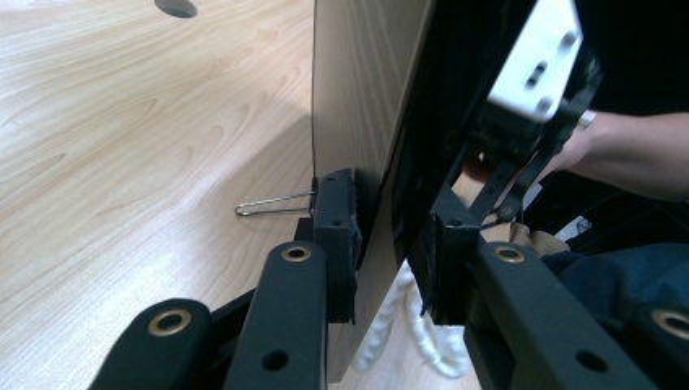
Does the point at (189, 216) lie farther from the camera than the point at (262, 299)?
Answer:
yes
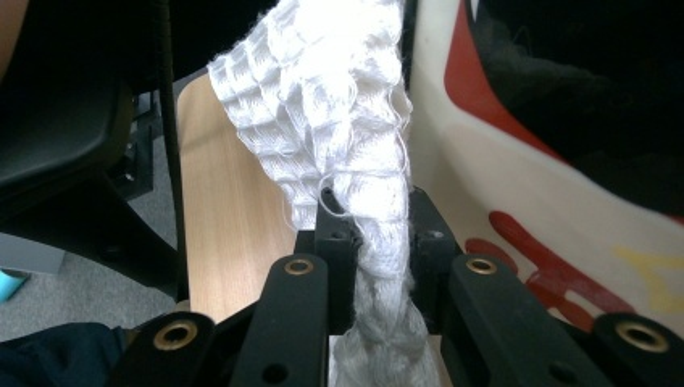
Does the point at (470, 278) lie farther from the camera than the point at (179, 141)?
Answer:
no
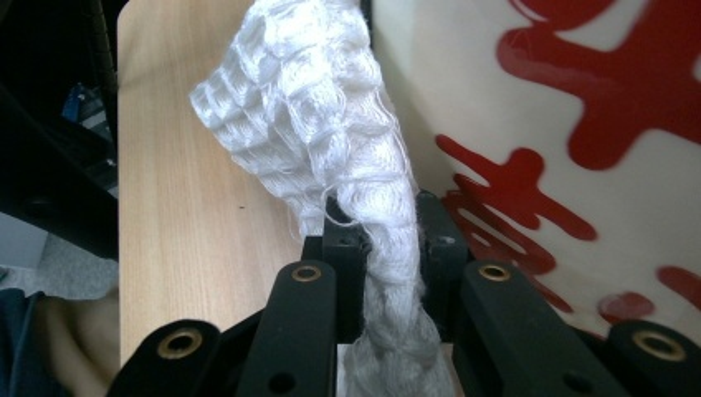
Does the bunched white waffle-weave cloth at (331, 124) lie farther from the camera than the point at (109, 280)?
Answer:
no
